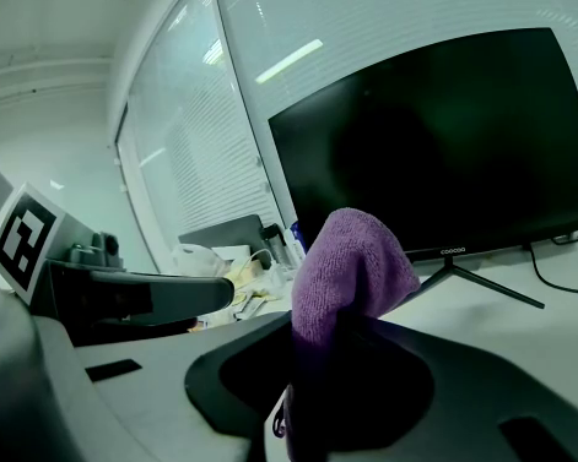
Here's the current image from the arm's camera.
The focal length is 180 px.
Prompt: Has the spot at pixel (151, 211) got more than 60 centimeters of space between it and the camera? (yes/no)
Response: Yes.

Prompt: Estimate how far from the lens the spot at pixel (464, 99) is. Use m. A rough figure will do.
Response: Roughly 0.16 meters.

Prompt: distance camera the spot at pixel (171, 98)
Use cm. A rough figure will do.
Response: About 82 centimeters.

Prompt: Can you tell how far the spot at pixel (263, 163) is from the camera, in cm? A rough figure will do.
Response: The camera is 60 centimeters from the spot at pixel (263, 163).

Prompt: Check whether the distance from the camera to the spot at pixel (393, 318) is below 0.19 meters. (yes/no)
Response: No.

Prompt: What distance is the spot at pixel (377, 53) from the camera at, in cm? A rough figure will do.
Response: Somewhere near 30 centimeters.

